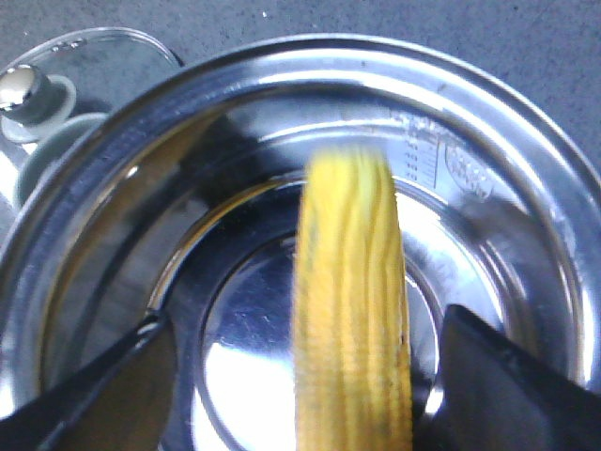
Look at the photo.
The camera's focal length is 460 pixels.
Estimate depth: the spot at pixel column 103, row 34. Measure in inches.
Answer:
Roughly 18.5 inches from the viewpoint.
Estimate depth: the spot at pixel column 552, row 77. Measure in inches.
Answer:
Roughly 13.4 inches from the viewpoint.
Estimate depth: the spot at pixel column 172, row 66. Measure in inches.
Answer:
Roughly 16.8 inches from the viewpoint.
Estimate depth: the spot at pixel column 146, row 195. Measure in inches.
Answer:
Roughly 8.7 inches from the viewpoint.
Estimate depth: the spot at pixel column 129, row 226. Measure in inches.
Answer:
Roughly 8.7 inches from the viewpoint.
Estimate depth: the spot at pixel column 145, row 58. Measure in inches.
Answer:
Roughly 17.3 inches from the viewpoint.
